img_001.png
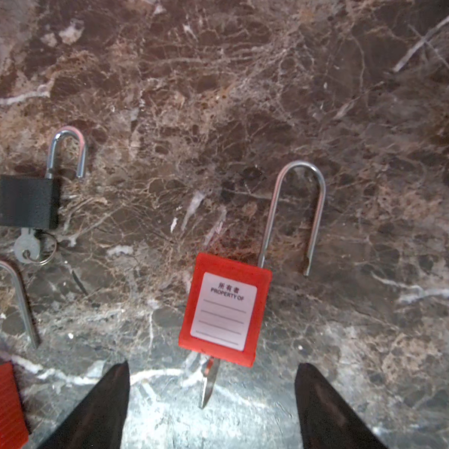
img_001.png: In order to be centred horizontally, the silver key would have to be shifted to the right.
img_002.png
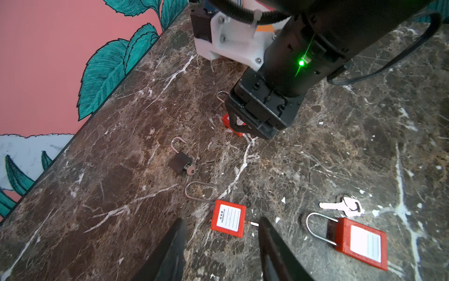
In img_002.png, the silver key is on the right.
